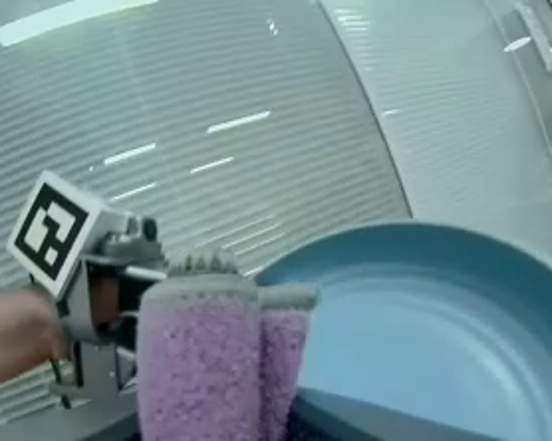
distance from camera to the spot at pixel (104,120): 0.53 m.
distance from camera to the spot at pixel (342,128): 0.72 m.
distance from camera to the spot at pixel (122,48): 0.55 m.
distance from camera to the spot at pixel (443,100): 0.87 m.
distance from camera to the spot at pixel (455,215): 0.82 m.
distance from camera to the spot at pixel (141,128): 0.55 m.
